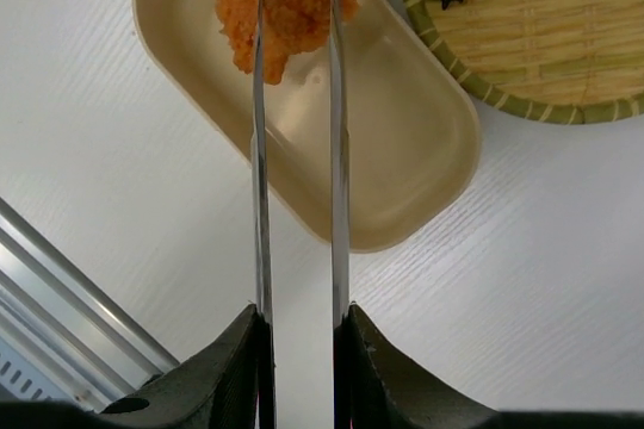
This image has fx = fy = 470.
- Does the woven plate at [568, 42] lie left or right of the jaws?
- From what I can see, right.
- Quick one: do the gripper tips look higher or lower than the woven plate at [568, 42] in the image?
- The gripper tips are lower in the image.
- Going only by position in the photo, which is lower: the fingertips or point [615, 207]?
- The fingertips are lower in the photo.
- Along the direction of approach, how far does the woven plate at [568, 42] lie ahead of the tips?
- Estimated 13.9 cm.
